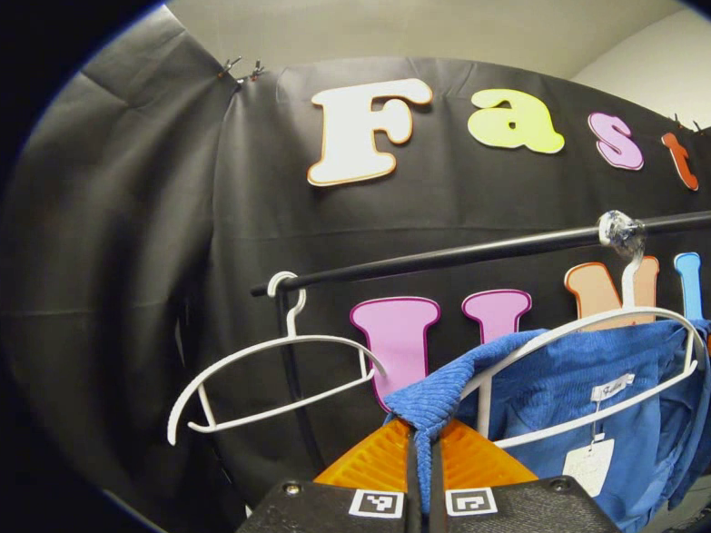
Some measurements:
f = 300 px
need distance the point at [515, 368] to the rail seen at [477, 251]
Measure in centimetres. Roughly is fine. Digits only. 12
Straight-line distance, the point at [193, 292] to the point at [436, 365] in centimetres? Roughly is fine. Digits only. 49
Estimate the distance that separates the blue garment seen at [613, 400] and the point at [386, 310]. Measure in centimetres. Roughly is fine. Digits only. 38
